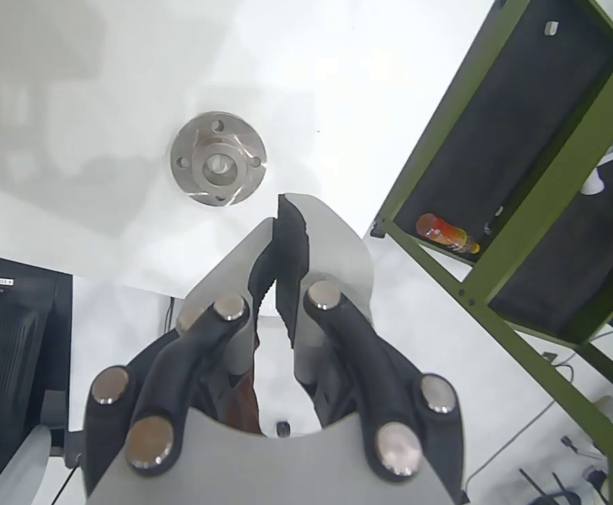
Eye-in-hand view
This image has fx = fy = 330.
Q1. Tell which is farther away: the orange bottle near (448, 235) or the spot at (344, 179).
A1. The orange bottle near (448, 235).

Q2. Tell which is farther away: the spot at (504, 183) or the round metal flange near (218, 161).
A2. The spot at (504, 183).

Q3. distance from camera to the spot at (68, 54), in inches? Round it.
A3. 6 inches.

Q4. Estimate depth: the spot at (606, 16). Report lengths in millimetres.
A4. 679 millimetres.

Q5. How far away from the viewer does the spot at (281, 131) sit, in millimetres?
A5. 195 millimetres.

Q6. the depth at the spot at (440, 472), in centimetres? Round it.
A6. 6 centimetres.

